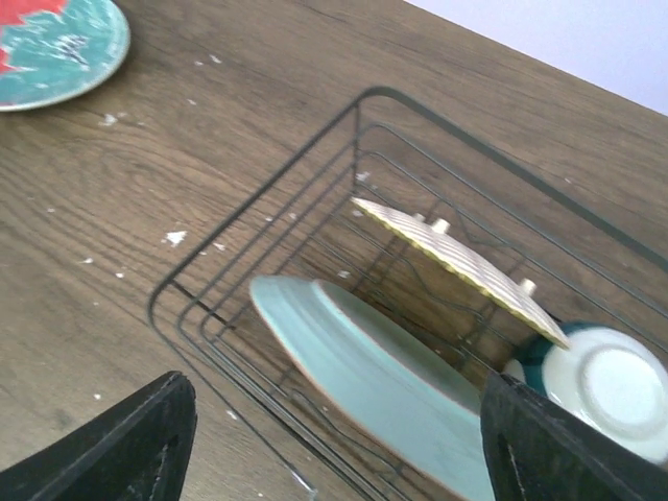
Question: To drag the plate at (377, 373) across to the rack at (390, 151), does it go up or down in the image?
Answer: up

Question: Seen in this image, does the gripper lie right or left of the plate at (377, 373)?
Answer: left

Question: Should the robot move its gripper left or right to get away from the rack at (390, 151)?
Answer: left

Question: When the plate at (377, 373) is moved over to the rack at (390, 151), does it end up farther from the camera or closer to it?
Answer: farther

